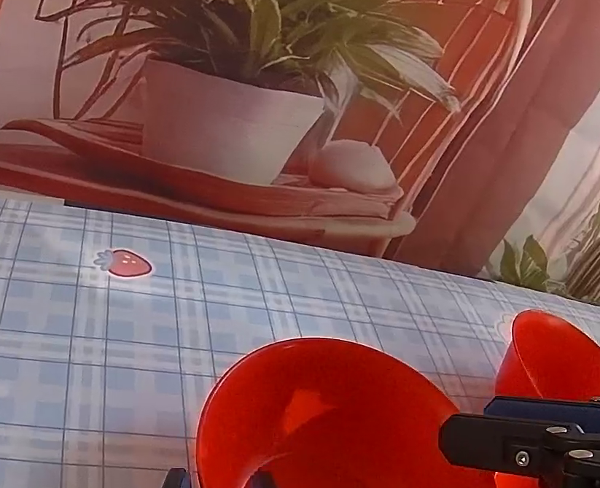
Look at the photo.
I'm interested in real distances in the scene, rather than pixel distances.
Can you estimate how far pixel 585,348 is from pixel 177,266? Round it.
approximately 26 centimeters
Report the depth value at pixel 140,357. Round it.
approximately 24 centimeters
How far back from the lens is pixel 585,348? Round it.
approximately 32 centimeters
Camera-to-pixel 308,53 range? Round it.
approximately 39 centimeters
Find the real distance, not the image one, between pixel 136,101 and pixel 308,53. Round it.
approximately 13 centimeters
Is pixel 100,190 at a shallower depth than pixel 177,266? Answer yes or no.
no
If I'm looking through this camera, how far away is pixel 27,119? Round it.
approximately 37 centimeters
please estimate depth for pixel 136,101
Round it.
approximately 38 centimeters
